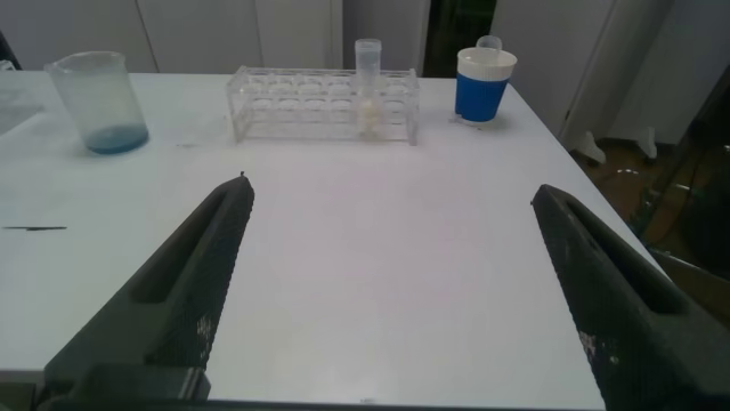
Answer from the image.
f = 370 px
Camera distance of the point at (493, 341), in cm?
27.2cm.

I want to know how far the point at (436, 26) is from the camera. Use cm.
260.5cm.

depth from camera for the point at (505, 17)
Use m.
1.395m.

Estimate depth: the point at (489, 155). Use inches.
18.4in.

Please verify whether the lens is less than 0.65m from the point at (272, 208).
Yep.

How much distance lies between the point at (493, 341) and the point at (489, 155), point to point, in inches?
10.4in.

